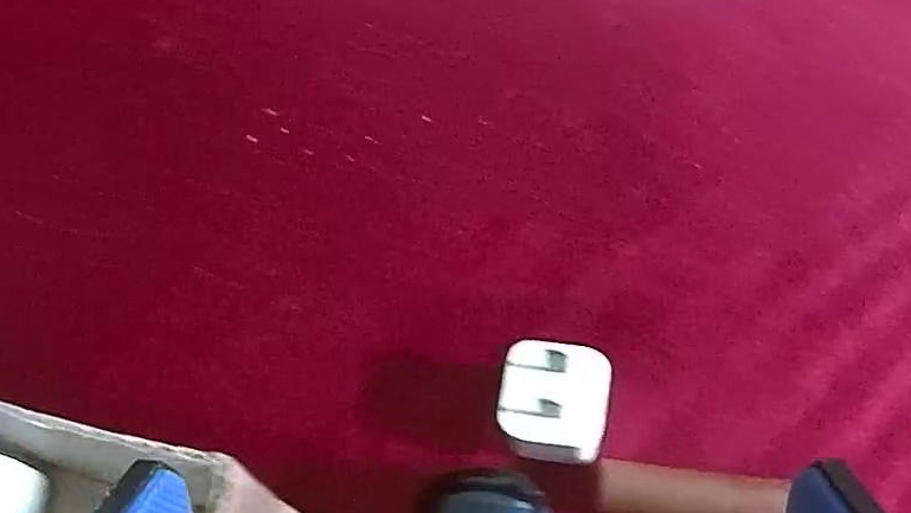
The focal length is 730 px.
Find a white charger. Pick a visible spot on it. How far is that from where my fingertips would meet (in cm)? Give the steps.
Where the fingertips would meet: pixel (500, 451), depth ≈ 12.9 cm
White charger: pixel (556, 388), depth ≈ 19.0 cm
Forward = object depth − fingertip depth = 19.0 − 12.9 = 6.1 cm
Right of the fingertips ≈ 1.5 cm
Down from the fingertips ≈ 0.0 cm
Straight-line distance = √(forward² + right² + down²) = √(6.1² + 1.5² + 0.0²) = 6.3 cm
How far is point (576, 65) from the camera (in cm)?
28.4
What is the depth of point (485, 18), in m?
0.300
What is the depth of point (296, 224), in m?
0.250
